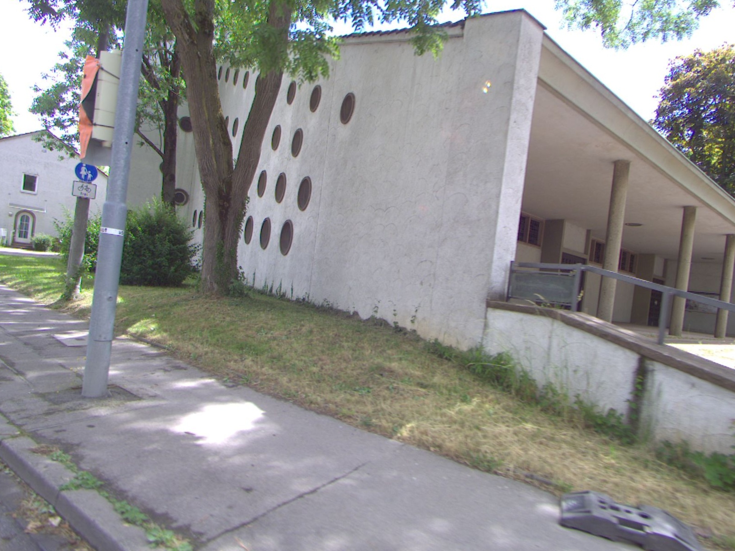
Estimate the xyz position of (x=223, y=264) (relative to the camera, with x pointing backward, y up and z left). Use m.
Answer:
(-9.56, 0.21, 2.98)

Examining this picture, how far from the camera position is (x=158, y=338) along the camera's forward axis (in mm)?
6789

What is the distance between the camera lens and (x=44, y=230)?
35.4 metres

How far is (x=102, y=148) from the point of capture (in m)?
4.67

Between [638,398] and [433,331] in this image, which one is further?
[433,331]

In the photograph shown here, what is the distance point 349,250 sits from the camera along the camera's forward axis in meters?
9.55

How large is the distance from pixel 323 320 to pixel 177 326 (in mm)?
2290

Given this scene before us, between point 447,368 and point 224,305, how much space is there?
482cm

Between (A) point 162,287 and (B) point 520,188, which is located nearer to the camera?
(B) point 520,188

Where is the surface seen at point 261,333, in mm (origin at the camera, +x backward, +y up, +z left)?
(-6741, -830, 1555)

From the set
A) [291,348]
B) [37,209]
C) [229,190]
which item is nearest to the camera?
[291,348]

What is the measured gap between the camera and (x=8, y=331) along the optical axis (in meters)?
6.85

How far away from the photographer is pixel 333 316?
915 cm

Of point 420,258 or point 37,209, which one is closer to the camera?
point 420,258

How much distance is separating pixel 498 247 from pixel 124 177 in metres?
4.20

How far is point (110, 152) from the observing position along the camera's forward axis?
470 cm

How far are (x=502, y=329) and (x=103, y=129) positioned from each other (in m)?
4.70

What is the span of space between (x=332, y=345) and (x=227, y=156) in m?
5.18

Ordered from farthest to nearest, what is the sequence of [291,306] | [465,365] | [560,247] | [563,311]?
[560,247], [291,306], [465,365], [563,311]

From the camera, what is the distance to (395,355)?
5988 mm

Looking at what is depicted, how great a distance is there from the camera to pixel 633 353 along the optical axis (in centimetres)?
409

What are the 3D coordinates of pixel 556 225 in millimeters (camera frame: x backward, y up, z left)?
(-16816, 1809, -7127)

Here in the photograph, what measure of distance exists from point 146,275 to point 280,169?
4902 millimetres
